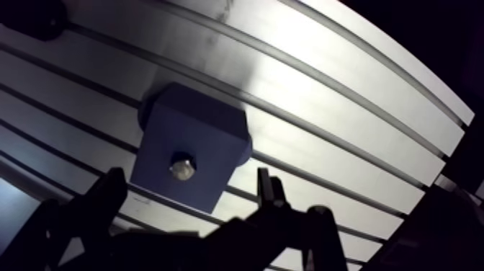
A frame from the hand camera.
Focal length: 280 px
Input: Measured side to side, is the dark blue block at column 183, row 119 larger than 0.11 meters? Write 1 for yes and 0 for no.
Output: 0
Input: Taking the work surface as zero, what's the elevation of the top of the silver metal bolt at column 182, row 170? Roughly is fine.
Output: 0.08 meters
